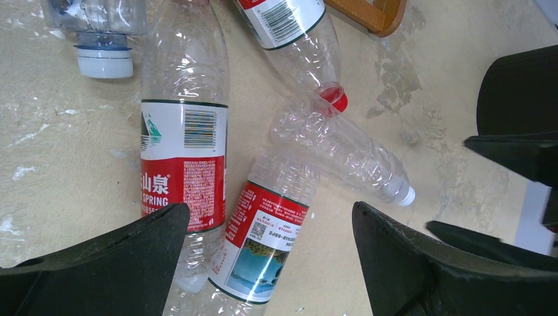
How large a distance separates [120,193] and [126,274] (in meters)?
0.159

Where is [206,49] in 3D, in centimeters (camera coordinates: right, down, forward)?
(-5.3, -7.9, 19.8)

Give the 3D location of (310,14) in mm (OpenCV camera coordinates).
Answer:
(21, -112, 216)

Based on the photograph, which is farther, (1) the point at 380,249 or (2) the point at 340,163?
(2) the point at 340,163

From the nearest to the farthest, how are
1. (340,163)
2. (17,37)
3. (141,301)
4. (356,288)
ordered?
1. (141,301)
2. (17,37)
3. (340,163)
4. (356,288)

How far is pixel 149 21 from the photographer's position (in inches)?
8.59

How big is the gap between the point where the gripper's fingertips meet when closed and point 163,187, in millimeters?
83

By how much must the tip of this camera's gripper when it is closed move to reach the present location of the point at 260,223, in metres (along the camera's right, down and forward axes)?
(-0.011, 0.027, 0.083)

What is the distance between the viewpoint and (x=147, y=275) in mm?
105

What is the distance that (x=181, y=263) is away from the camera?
0.668ft

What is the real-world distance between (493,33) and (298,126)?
0.468 metres

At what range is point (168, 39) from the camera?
18.8 cm

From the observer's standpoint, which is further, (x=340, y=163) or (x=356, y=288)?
(x=356, y=288)

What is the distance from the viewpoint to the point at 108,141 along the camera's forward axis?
0.714 ft

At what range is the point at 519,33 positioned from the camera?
0.539m

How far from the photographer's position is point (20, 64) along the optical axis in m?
0.186

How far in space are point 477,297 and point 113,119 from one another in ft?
0.794

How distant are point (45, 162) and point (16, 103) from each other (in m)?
0.042

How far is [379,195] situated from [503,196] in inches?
17.63

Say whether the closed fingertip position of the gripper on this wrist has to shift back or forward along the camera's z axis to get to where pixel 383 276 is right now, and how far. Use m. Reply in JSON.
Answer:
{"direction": "back", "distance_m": 0.045}

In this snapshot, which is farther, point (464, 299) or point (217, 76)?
point (217, 76)

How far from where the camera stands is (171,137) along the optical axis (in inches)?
7.28

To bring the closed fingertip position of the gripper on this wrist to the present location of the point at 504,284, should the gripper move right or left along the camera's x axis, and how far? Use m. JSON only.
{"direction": "right", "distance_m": 0.045}

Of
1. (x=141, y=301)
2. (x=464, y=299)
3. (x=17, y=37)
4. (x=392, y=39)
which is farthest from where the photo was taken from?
(x=392, y=39)

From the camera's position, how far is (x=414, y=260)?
80 millimetres

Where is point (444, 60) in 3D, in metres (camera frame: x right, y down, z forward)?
(0.246, -0.153, 0.427)

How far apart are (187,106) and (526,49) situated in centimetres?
69.5
